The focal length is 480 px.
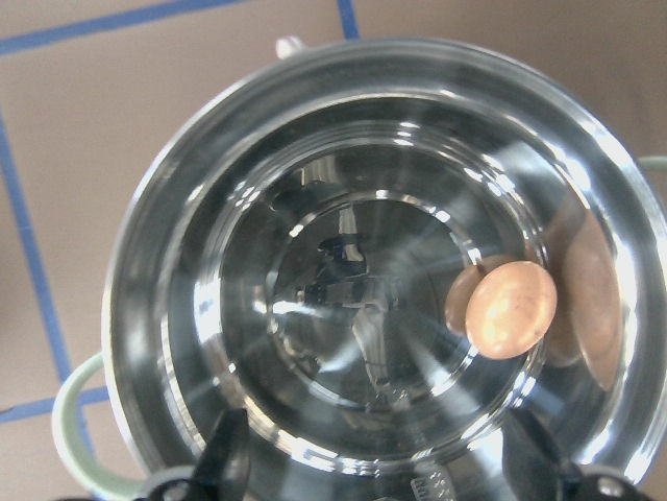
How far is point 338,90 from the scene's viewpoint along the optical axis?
20.4cm

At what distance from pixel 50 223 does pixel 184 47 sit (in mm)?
143

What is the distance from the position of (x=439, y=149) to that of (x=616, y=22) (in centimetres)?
16.9

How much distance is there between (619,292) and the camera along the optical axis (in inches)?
8.96

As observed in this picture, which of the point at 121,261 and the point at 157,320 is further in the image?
the point at 157,320

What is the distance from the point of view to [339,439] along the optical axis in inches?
11.17

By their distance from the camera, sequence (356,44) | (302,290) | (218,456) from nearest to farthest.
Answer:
(218,456), (356,44), (302,290)

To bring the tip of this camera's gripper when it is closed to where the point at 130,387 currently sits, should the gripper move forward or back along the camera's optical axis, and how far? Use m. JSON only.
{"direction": "forward", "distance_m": 0.036}

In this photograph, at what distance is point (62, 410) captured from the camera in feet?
0.69

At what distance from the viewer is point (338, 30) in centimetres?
31.0

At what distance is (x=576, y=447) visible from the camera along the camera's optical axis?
0.750 feet

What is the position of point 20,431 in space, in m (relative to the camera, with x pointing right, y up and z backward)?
(-0.212, -0.121, -0.320)

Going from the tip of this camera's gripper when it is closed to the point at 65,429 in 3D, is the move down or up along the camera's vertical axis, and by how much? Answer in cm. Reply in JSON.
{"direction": "down", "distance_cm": 1.9}

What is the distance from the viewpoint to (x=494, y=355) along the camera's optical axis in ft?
0.91

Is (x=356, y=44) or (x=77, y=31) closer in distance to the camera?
(x=356, y=44)

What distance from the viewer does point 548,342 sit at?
276 millimetres

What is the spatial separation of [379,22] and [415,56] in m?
0.14

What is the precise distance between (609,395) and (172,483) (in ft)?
0.66

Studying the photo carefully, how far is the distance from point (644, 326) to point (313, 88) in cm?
17.9

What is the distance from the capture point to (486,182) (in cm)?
26.9

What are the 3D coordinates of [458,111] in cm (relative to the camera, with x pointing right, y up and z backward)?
(5.5, 6.3, -22.0)

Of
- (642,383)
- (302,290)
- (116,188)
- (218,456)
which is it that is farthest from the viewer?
(116,188)

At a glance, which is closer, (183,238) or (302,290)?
(183,238)

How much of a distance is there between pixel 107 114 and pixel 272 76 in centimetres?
17.3

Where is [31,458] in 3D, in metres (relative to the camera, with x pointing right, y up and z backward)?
(-0.205, -0.140, -0.321)

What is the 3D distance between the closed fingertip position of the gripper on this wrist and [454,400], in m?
0.14

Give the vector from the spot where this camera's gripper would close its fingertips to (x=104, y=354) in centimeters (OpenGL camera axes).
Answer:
(-10.6, 1.6, -3.3)
